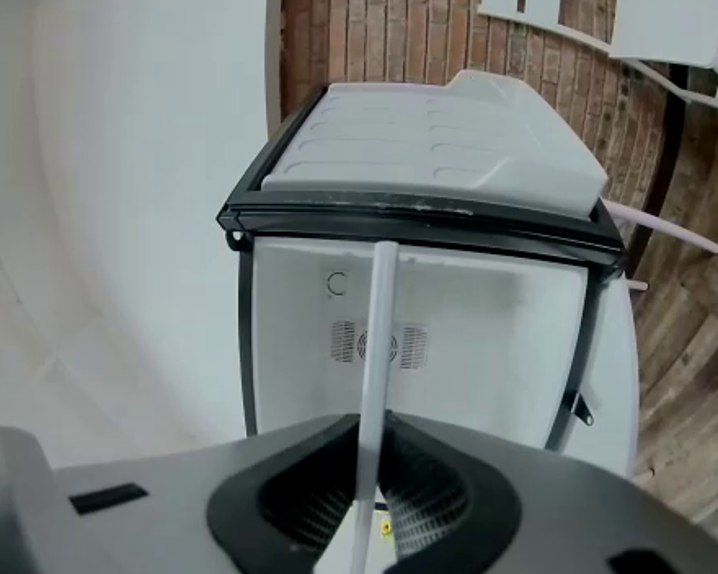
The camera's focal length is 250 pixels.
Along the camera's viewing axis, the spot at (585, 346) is 241 millimeters out.
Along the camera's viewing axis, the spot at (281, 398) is 374 millimeters out.
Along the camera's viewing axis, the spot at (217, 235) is 847 millimeters out.
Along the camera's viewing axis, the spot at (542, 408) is 277 millimeters out.
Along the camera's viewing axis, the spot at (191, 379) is 1459 millimeters out.
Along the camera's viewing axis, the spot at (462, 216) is 212 millimeters out.
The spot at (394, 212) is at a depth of 221 millimeters.
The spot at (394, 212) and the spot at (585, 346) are 294 millimeters apart.
